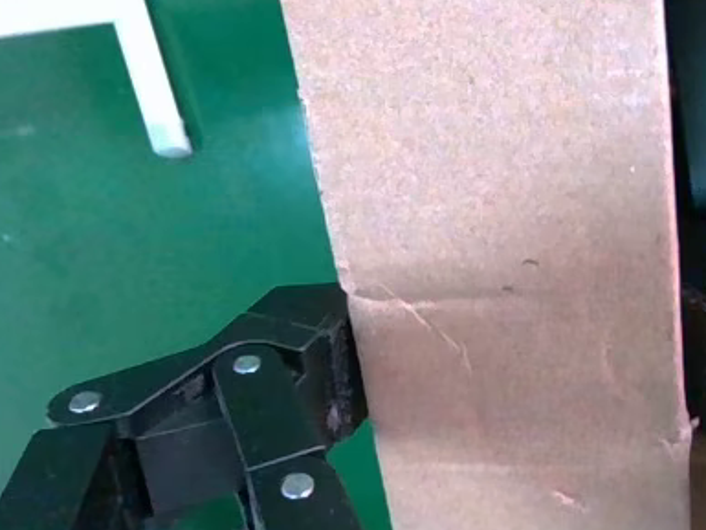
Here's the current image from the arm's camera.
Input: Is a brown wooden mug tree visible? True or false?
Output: False.
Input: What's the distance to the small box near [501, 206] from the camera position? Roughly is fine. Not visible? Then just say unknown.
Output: I'd say 5 inches.
